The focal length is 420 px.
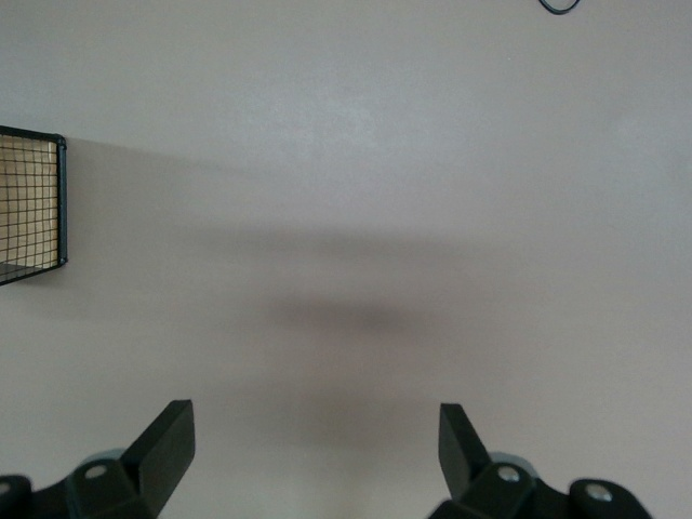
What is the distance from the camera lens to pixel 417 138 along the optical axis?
1.613ft

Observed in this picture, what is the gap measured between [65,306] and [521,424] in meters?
0.62

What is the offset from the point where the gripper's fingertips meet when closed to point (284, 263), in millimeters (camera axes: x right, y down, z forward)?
(-68, -57, 356)

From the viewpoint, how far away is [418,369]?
55.1 cm

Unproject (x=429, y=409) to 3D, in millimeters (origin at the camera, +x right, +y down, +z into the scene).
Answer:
(109, 200, 563)

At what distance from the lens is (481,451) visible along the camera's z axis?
11.7cm

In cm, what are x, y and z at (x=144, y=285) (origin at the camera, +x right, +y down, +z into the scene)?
(-25.8, 3.1, 52.5)

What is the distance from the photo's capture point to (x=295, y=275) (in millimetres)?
524

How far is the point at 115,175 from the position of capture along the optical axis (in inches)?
19.59

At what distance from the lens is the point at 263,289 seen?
527 millimetres

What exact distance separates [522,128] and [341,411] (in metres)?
0.42

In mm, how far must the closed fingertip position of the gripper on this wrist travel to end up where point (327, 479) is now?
488

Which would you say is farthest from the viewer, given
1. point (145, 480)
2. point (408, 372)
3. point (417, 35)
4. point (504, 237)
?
point (408, 372)

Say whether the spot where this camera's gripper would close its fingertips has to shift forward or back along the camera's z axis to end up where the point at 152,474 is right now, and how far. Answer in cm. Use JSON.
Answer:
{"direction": "back", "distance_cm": 4.5}

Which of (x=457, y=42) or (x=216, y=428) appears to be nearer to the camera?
(x=457, y=42)

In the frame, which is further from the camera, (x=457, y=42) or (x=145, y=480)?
(x=457, y=42)

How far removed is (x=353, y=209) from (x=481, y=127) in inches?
7.05

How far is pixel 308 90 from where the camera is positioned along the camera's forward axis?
480 millimetres

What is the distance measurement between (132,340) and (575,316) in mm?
576

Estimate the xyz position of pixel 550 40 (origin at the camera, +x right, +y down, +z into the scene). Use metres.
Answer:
(0.230, -0.251, 0.471)

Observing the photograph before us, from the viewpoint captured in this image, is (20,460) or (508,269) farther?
(20,460)

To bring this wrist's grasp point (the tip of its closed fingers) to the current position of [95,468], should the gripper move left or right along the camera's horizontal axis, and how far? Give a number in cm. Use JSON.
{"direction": "left", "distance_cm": 5.4}

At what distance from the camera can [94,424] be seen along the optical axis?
0.56 meters

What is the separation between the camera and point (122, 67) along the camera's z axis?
18.63 inches

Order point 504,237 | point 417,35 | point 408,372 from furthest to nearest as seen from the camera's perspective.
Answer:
point 408,372
point 504,237
point 417,35

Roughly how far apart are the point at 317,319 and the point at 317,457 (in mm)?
202

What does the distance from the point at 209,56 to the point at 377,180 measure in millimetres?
238
